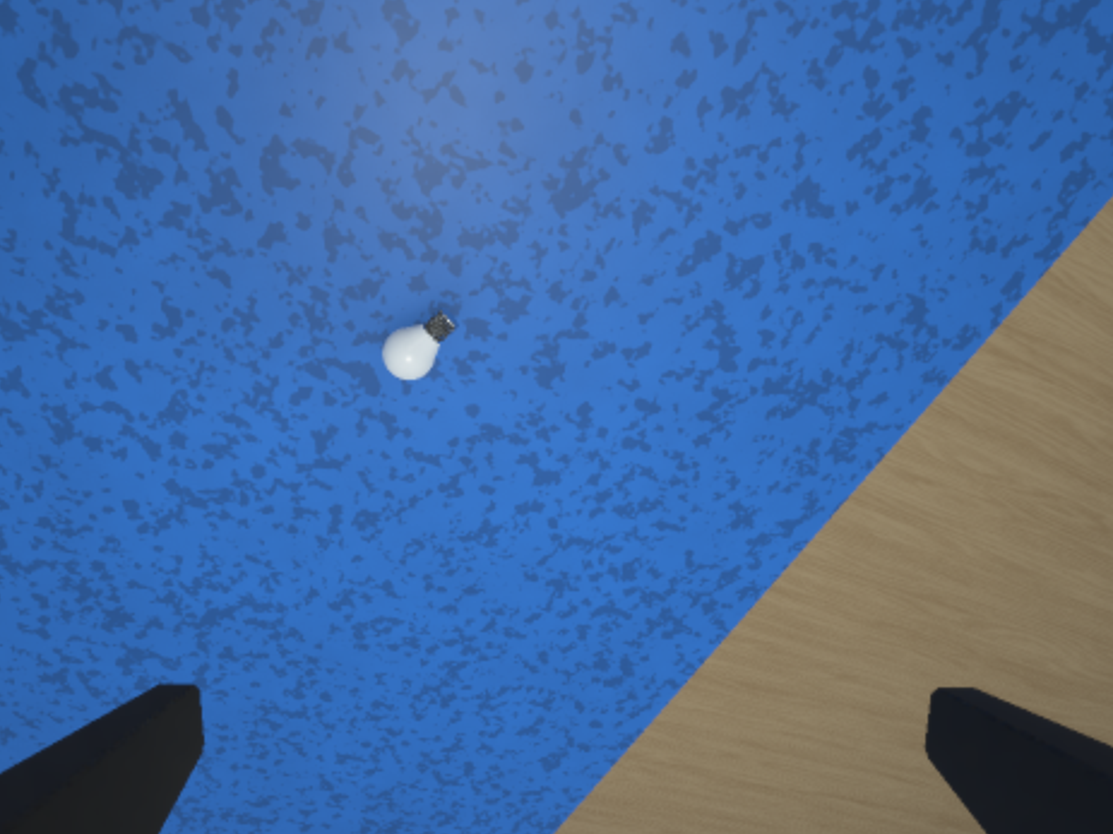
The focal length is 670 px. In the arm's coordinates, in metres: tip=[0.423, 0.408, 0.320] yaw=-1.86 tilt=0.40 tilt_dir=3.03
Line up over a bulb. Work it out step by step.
Bulb: pixel (417, 344)
Spot straight below the gripper: (478, 254)
Error right in the image ≈ -0.029 m
Error up in the image ≈ -0.035 m
Image right, in the arm's axes = (cos(yaw), sin(yaw)) = (cos(-1.86), sin(-1.86)) = (-0.285, -0.958)
Image up, in the arm's axes = (-sin(yaw), cos(yaw)) = (0.958, -0.285)
Move = error right × image right + error up × image up = -0.029 × (-0.285, -0.958) + (-0.035) × (0.958, -0.285) = (-0.025, 0.038) m
New position = tip + move = (0.423, 0.408) + (-0.025, 0.038) = (0.398, 0.446) m
Length of the move = √((-0.025)² + 0.038²) = 0.045 m
Already lined up (within 0.02 m)? 0.045 ≥ 0.02, so no
